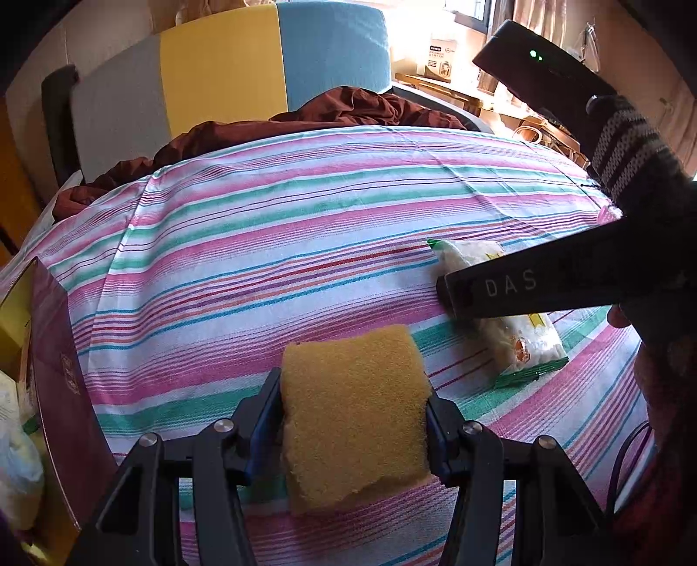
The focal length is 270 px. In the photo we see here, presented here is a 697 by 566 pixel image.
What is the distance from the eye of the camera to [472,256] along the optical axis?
154 mm

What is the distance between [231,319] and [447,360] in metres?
0.121

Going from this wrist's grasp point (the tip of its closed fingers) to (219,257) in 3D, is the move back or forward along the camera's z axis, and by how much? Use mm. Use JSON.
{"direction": "forward", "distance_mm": 39}

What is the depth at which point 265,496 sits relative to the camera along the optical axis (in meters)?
0.088

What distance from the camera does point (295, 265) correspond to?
16.7 centimetres

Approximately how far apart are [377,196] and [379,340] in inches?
6.28

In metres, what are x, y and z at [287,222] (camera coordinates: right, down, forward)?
(-0.045, -0.063, 0.194)

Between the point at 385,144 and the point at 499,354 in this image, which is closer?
the point at 499,354

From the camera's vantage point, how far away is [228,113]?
60.5cm

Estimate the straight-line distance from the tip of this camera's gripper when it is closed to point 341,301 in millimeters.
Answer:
43

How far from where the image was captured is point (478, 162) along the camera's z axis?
0.981ft

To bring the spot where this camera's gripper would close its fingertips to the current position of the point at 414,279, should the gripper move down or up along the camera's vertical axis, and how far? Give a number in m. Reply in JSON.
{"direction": "up", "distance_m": 0.051}

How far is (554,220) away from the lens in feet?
0.771

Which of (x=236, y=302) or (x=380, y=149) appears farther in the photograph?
(x=380, y=149)

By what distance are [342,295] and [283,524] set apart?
124 mm

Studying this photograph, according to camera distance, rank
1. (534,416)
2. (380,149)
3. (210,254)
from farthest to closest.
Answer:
(380,149) → (210,254) → (534,416)

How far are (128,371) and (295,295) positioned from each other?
0.388 feet

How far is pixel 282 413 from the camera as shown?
0.094m

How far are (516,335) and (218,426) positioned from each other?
0.141 metres

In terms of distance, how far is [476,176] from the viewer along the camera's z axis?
0.884ft

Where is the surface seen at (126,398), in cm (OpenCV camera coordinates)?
(-12.9, 5.5, 11.0)

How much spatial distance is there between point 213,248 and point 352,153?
196mm

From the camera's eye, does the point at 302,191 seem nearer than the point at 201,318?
No

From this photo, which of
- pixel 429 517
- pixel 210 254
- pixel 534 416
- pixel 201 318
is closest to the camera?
pixel 429 517

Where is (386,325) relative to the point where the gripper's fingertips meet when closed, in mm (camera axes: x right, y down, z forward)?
(22, -23, 14)

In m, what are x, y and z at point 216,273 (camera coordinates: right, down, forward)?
(-0.086, -0.020, 0.161)

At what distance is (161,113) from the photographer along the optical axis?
0.505m
